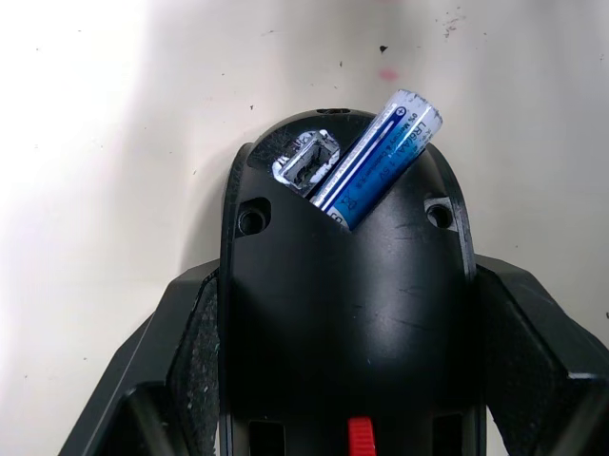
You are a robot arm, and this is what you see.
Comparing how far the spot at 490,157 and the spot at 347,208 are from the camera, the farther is the spot at 490,157.
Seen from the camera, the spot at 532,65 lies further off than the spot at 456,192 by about 3 centimeters.
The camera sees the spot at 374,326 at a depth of 8 centimeters.
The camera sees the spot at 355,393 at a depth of 8 centimeters.
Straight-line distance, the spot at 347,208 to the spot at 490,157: 6 centimeters.
